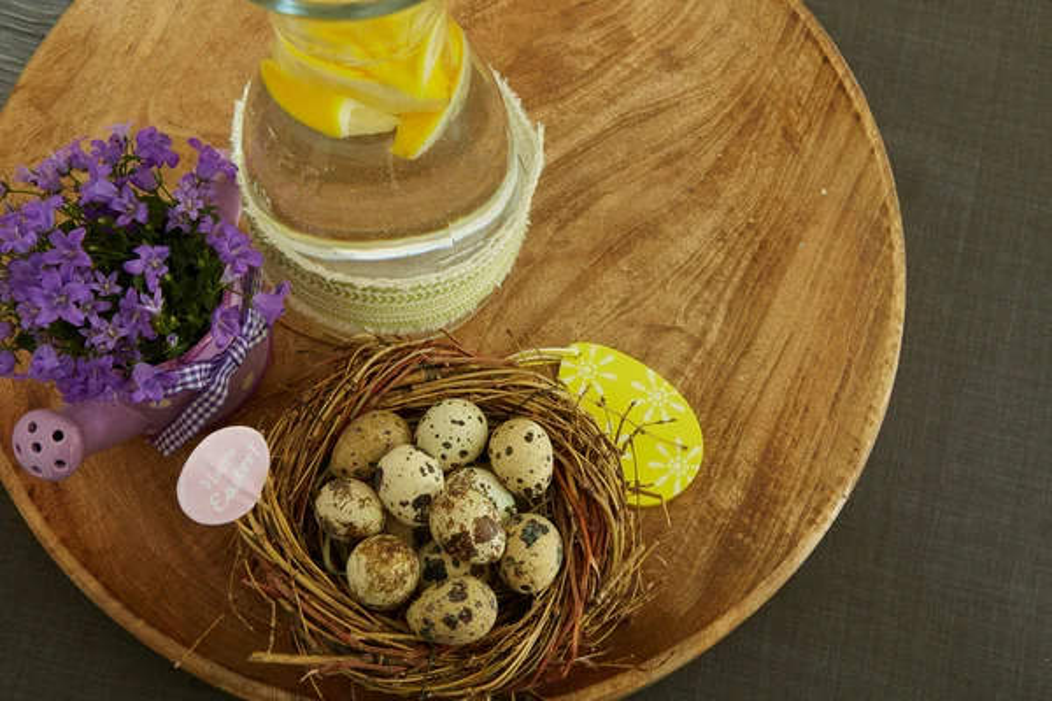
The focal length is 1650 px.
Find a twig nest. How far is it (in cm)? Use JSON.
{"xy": [407, 481], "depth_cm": 60.1}
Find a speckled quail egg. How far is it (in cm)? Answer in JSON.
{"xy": [453, 612], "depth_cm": 58.2}
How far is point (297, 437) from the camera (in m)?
0.622
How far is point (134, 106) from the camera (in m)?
0.708
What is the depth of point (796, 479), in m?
0.668
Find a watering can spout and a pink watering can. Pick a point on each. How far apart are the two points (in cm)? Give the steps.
Watering can spout: pixel (71, 435), depth ≈ 58.8 cm
Pink watering can: pixel (155, 419), depth ≈ 63.5 cm
Offset across the image ≈ 2.0 cm
Depth offset = 63.5 - 58.8 = 4.7 cm
Straight-line distance = √(offset across the image² + depth offset²) = √(2.0² + 4.7²) = 5.1 cm
